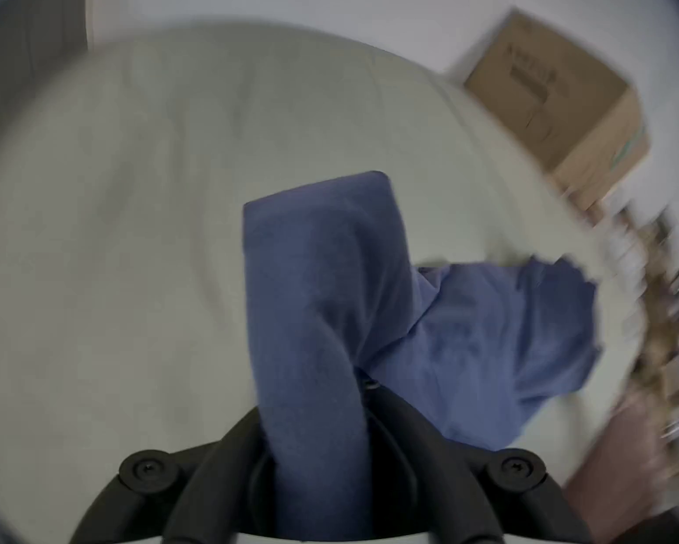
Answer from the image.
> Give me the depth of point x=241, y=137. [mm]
222 mm from the camera.
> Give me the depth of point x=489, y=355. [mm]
182 mm from the camera.
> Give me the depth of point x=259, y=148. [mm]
221 mm from the camera.
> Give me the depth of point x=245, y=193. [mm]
192 mm from the camera.
